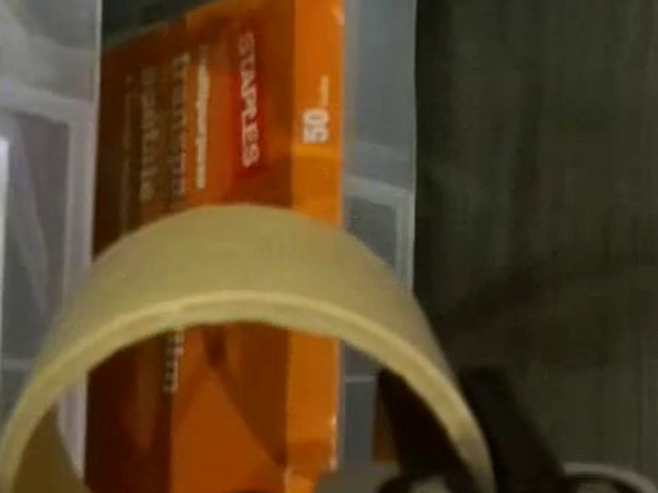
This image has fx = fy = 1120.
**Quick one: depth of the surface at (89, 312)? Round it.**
About 15 centimeters from the camera.

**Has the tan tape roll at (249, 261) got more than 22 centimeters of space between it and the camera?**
No

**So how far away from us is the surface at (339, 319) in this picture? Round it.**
Depth: 15 centimeters.

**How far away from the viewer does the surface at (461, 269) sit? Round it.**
Close to 33 centimeters.

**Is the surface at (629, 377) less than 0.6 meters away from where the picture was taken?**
Yes

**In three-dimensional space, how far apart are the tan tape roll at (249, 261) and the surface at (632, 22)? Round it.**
About 19 centimeters, straight-line.

